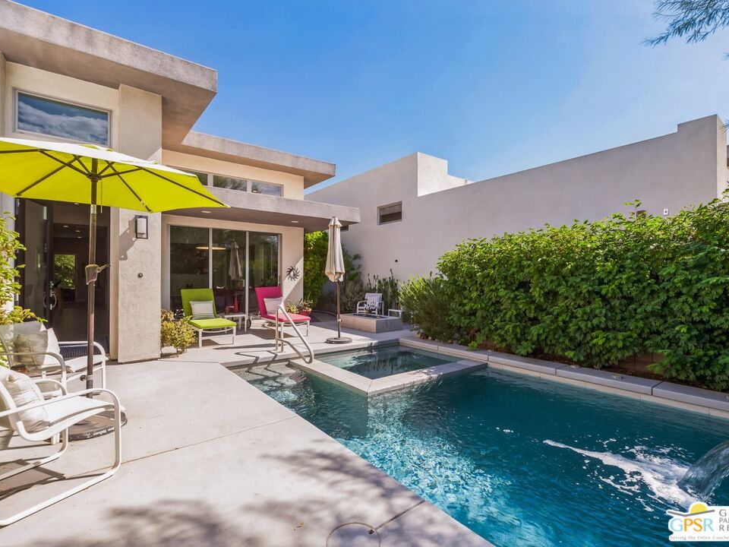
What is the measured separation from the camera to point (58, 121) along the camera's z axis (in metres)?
6.15

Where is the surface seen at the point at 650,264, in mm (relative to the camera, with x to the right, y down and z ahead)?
(4818, -157, 5741)

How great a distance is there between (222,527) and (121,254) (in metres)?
5.74

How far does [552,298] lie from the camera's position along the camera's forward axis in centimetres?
689

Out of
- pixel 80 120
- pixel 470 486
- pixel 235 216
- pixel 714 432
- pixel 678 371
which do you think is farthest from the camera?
pixel 235 216

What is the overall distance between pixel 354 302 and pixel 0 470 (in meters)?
12.5

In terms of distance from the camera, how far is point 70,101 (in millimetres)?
6175

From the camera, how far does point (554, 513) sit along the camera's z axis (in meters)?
2.79

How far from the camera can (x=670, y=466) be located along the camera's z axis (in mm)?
3404

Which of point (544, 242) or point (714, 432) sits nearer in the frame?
point (714, 432)

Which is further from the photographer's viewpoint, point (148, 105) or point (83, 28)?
point (148, 105)

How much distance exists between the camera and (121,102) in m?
6.34

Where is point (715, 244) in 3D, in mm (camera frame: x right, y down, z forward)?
(5287, -437, 5103)

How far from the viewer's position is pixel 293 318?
9.07m

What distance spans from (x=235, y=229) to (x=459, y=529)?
11.0m

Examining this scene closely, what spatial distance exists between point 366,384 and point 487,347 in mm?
3901

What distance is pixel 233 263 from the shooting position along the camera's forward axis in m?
11.2

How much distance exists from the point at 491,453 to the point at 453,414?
103 cm

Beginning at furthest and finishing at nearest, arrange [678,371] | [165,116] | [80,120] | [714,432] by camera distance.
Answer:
[165,116] → [80,120] → [678,371] → [714,432]

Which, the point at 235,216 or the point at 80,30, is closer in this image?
the point at 80,30

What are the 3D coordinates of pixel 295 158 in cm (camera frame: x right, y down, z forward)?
(-245, -407, 1245)

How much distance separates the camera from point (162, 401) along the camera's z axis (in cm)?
450

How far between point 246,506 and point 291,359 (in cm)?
478
